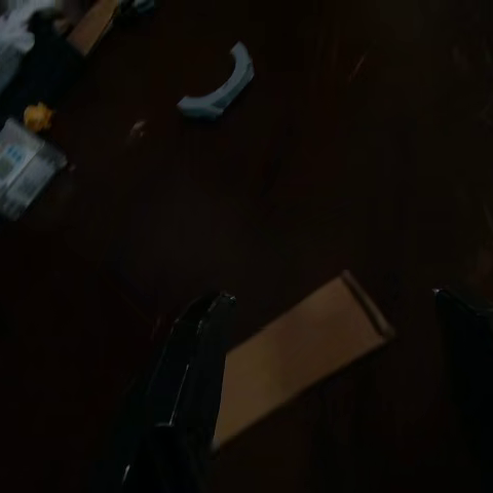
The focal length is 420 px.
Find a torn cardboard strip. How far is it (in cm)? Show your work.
Position in the image: (337, 326)
Opposite edges: (268, 326), (306, 387)
Size in pixels = √((306 − 268)² + (387 − 326)²) = 72 px
Real size ≈ 3.6 cm
Depth = focal length × real size ÷ size in pixels = 420 × 3.6 ÷ 72 = 21.0 cm
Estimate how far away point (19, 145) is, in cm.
34.5
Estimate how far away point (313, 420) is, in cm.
18.8
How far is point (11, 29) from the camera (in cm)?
35.9
